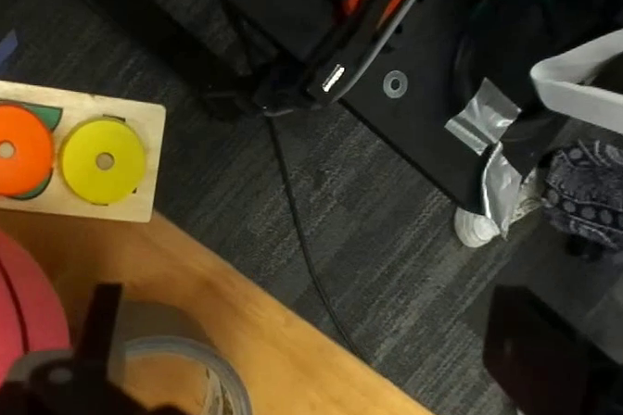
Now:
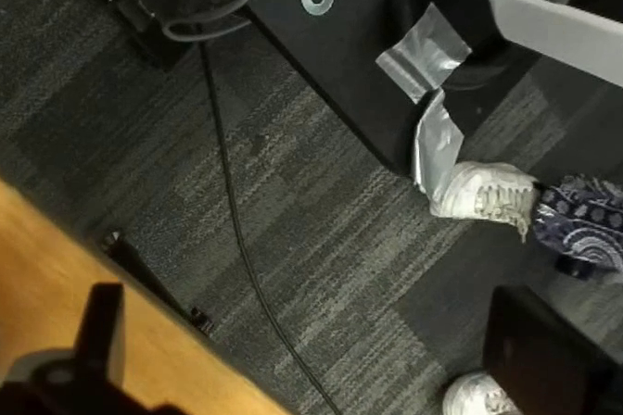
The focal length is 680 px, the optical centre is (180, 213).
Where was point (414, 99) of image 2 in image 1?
[478, 152]
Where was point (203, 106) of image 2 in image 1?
[266, 150]
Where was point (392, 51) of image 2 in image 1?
[457, 118]
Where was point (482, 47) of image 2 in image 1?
[529, 106]
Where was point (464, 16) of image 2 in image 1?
[510, 81]
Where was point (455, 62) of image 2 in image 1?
[509, 120]
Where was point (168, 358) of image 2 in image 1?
[333, 369]
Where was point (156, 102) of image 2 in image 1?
[224, 150]
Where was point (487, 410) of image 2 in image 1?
hidden
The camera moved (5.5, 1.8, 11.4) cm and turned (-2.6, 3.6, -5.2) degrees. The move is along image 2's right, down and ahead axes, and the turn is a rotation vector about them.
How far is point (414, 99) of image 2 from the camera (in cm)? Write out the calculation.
Match in image 1: (478, 152)
Lens distortion: small
Without the rotation = (478, 152) rotated by (2.6, -3.6, 5.2) degrees = (435, 148)
Shift in y = 148 - 99 = 49 px
Pixels from centre = 148 - 213 = -65 px
Depth = (focal length * move down - pixels from centre * move ahead) / shift = (680 * 1.8 - (-65) * 11.4) / 49 = (1224 - (-741)) / 49 = 1965 / 49 = 40.1 cm
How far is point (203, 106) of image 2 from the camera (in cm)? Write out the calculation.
Match in image 1: (266, 150)
Lens distortion: small
Without the rotation = (266, 150) rotated by (2.6, -3.6, 5.2) degrees = (230, 125)
Shift in x = 230 - 203 = 27 px
Pixels from centre = 230 - 180 = 50 px
Depth = (focal length * move right - pixels from centre * move ahead) / shift = (680 * 5.5 - 50 * 11.4) / 27 = (3740 - 570) / 27 = 3170 / 27 = 117.4 cm
